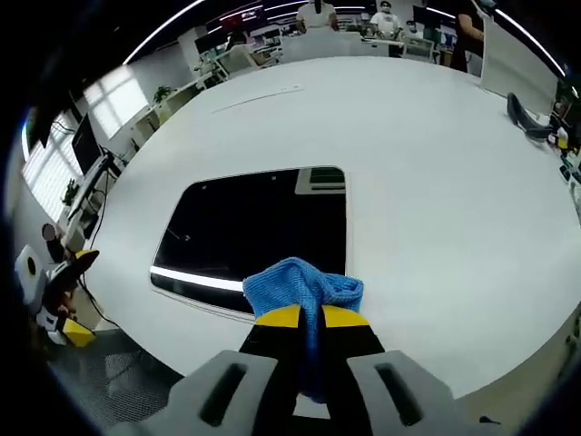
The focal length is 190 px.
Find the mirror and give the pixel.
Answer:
[255,232]

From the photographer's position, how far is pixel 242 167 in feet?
0.840

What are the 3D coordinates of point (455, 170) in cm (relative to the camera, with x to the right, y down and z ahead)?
(19.8, -6.5, 18.1)

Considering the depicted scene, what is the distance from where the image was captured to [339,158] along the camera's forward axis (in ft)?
0.739

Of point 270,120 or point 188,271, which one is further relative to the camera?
point 270,120

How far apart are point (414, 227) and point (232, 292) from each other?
173 mm

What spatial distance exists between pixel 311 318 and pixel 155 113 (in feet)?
15.206

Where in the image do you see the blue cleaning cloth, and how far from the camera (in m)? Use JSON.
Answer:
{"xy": [303, 286], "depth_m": 0.111}

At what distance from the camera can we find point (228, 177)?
0.793 feet

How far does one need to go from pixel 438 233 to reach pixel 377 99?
12.56 inches

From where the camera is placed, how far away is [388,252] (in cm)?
14.8

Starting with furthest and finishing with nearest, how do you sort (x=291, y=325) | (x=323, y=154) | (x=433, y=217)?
(x=323, y=154) → (x=433, y=217) → (x=291, y=325)

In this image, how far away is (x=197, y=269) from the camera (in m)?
0.170

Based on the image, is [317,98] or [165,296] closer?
[165,296]

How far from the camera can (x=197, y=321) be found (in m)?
0.144

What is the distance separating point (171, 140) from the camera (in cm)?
45.5

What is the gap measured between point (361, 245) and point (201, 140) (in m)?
0.408

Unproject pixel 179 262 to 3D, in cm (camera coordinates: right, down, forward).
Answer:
(-13.8, 4.7, 17.9)

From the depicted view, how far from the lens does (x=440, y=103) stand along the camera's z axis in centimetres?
29.3
